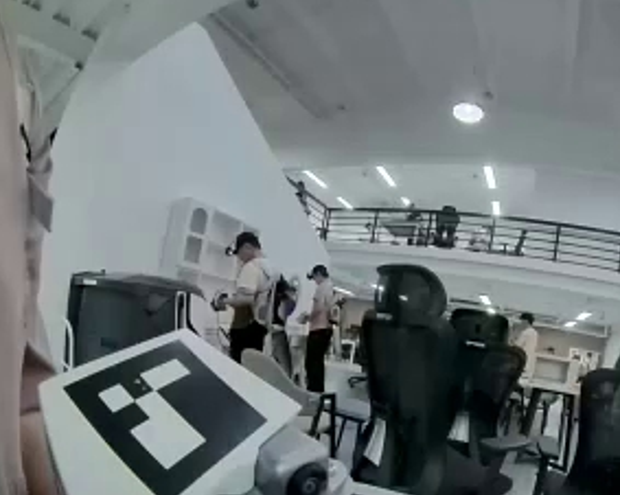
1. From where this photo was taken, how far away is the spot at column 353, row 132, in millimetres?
Depth: 7110 millimetres.
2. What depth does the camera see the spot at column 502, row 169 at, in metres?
About 5.825 metres from the camera.
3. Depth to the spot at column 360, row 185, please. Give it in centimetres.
About 744.3 centimetres.
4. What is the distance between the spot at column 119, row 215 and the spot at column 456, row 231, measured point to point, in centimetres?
roughly 553.2 centimetres
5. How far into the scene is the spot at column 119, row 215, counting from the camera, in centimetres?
Estimated at 284.4 centimetres.
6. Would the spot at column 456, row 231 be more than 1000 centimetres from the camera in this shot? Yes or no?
No
